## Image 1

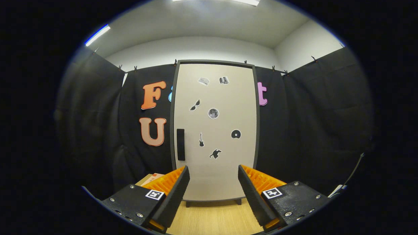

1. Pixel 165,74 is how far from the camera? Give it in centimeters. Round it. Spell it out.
one hundred four centimetres
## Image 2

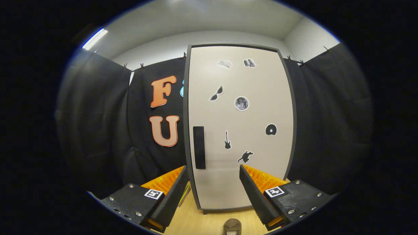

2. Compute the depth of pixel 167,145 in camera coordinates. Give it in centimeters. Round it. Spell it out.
fifty-four centimetres
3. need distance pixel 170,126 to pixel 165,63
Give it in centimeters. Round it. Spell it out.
forty-six centimetres
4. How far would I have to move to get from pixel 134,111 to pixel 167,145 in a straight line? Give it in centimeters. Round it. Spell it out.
thirty-four centimetres
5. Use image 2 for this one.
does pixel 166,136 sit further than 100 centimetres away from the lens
no
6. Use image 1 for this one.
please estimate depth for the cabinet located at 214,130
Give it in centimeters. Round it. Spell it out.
thirty-six centimetres
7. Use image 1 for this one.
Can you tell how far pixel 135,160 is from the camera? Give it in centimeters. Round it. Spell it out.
eighty-six centimetres
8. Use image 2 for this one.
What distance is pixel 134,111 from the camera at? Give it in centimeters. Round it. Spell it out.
fifty-nine centimetres
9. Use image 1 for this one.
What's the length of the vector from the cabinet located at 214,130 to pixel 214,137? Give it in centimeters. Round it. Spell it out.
three centimetres
